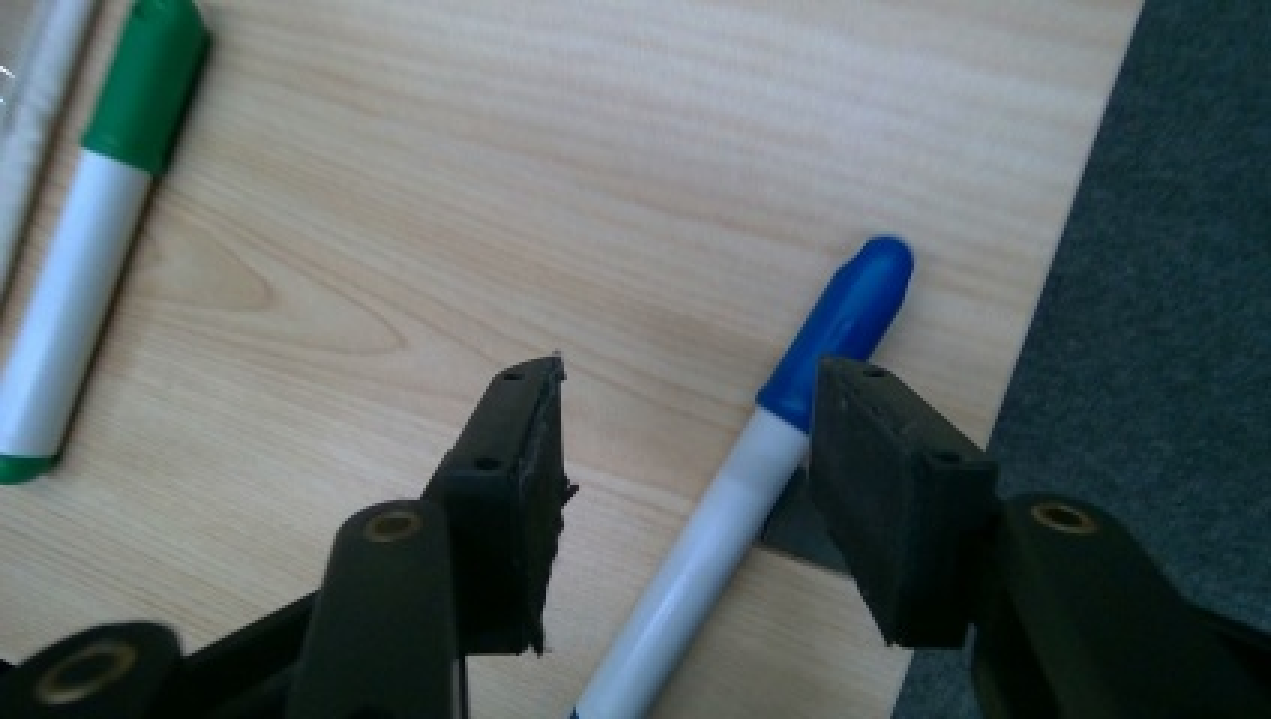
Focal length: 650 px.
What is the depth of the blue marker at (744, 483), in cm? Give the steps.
Real size ≈ 1.5 cm
Opposite edges: (719, 468), (775, 503)
Size in pixels = √((775 − 719)² + (503 − 468)²) = 66 px
Distance = focal length × real size / size in pixels = 650 × 1.5 / 66 = 14.8 cm
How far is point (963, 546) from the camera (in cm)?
7.2
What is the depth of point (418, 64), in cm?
17.1
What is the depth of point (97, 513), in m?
0.176
